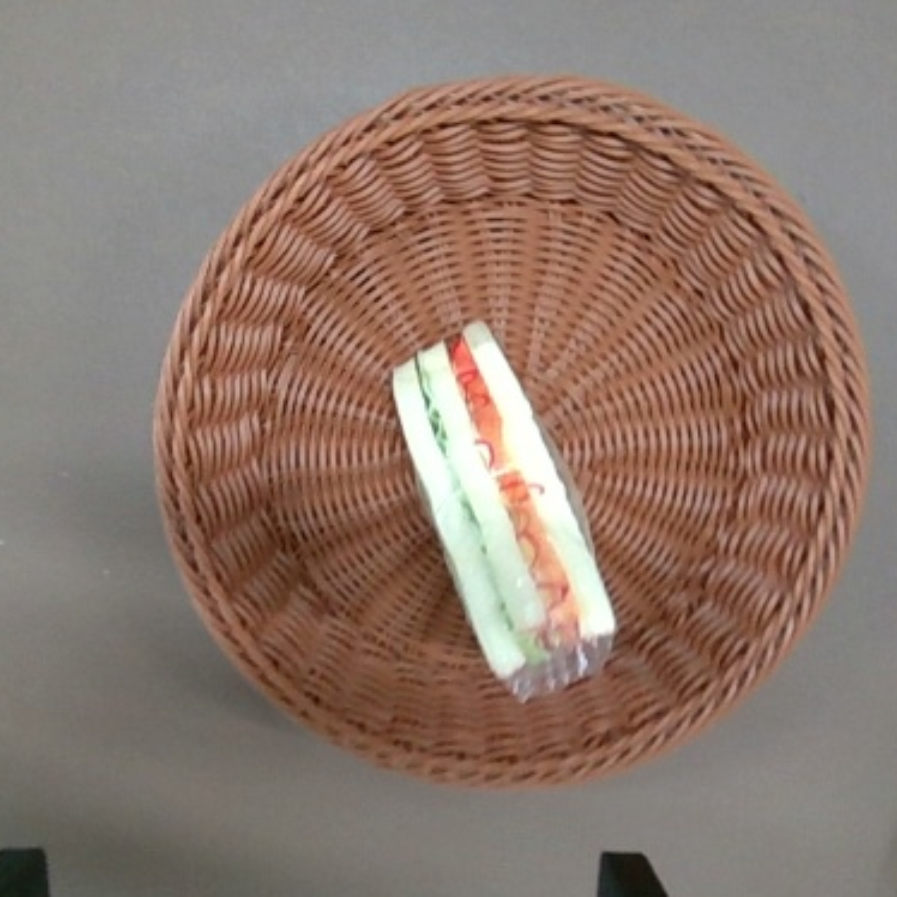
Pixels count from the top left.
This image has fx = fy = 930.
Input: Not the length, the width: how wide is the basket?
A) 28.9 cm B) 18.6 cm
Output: A)
